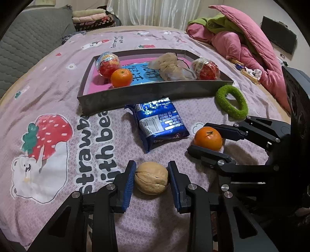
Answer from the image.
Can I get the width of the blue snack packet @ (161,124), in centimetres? Close to 5.5 centimetres.
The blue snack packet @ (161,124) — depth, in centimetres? 14.4 centimetres.
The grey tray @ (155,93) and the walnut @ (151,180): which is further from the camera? The grey tray, by depth.
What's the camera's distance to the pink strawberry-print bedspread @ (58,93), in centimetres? I'd estimate 20.0 centimetres.
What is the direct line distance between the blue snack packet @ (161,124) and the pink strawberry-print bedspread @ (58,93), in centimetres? About 25.1 centimetres apart.
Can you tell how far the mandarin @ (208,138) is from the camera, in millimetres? It's about 128 millimetres away.
